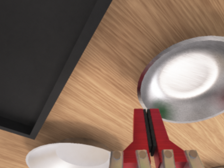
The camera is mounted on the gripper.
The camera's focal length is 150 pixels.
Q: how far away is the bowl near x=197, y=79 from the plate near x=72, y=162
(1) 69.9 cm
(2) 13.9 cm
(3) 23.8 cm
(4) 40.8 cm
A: 3
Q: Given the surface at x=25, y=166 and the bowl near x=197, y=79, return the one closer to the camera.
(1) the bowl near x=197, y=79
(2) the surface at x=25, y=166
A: 1
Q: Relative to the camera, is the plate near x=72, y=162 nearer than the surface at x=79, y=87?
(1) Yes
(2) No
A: 2
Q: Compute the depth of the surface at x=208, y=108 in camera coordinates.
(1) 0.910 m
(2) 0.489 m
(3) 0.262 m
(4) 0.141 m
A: 4
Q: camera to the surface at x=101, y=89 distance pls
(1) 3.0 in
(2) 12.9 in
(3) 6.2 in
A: 3
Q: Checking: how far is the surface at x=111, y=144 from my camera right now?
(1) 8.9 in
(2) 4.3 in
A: 1
